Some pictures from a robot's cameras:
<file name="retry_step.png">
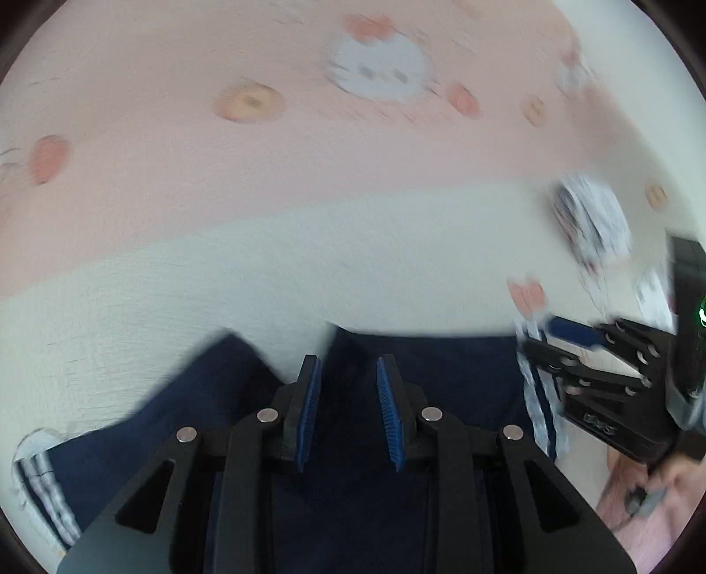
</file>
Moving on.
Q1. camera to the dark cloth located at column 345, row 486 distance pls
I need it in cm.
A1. 13

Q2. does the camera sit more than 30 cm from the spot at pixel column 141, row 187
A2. no

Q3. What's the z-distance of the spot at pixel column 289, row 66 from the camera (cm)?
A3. 22

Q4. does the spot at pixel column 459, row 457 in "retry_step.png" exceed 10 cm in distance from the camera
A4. no

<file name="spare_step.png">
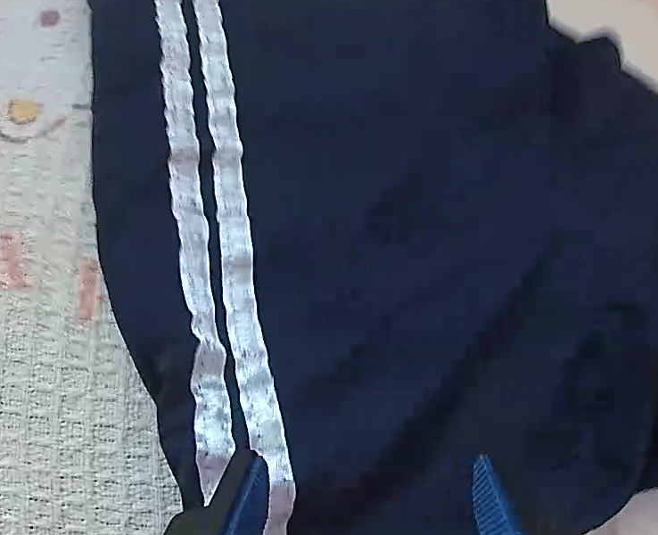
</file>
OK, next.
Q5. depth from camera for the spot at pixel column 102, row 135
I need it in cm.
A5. 18

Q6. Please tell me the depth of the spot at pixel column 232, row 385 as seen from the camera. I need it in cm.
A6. 15

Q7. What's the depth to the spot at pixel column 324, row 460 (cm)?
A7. 15

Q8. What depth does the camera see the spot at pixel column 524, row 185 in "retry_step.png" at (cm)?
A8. 31

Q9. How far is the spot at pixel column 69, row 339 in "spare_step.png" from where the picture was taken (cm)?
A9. 16

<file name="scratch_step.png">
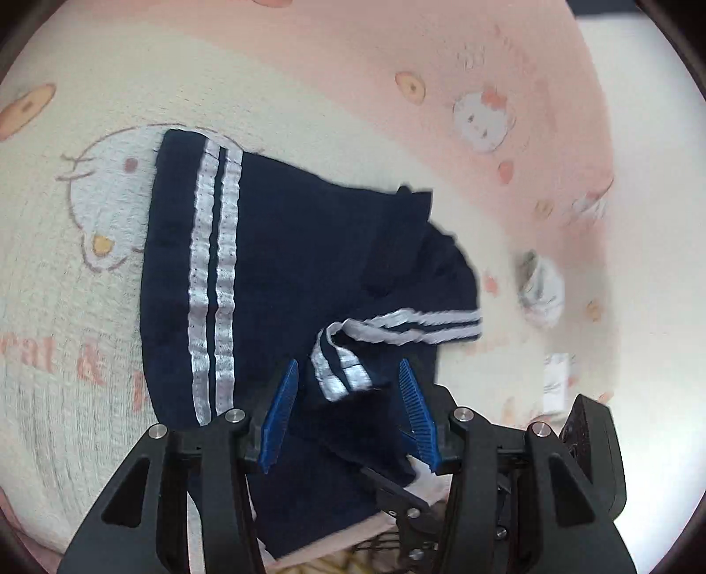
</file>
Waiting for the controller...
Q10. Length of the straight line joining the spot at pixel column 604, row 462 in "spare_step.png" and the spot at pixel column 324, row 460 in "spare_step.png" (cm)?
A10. 11

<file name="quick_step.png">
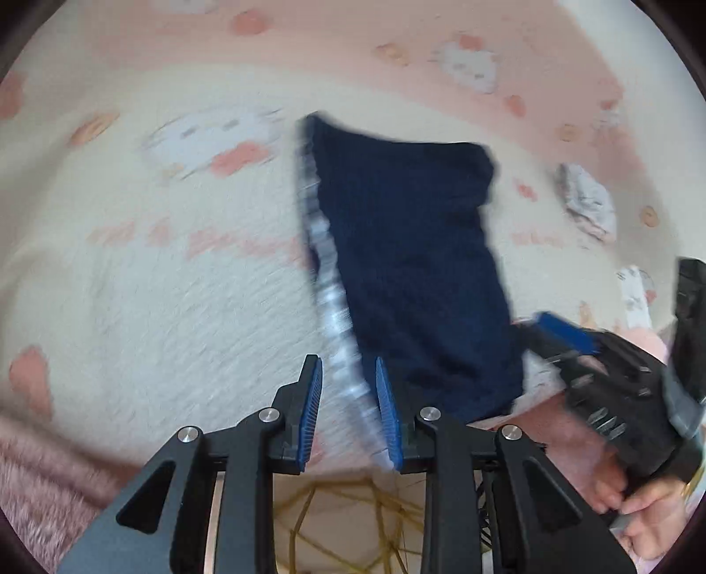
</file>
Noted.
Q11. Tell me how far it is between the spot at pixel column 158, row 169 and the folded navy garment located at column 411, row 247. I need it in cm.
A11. 24

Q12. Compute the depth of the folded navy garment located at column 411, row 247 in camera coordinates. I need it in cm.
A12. 23

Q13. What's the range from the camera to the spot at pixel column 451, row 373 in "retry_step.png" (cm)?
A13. 16

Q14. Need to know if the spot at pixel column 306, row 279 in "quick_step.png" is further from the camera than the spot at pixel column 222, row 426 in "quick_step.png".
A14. yes

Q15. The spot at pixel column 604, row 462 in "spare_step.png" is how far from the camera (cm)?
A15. 18

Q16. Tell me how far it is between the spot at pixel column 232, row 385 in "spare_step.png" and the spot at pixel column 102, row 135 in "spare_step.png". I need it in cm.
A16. 10

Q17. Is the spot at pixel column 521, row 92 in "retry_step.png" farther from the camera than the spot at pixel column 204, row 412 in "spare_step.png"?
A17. yes

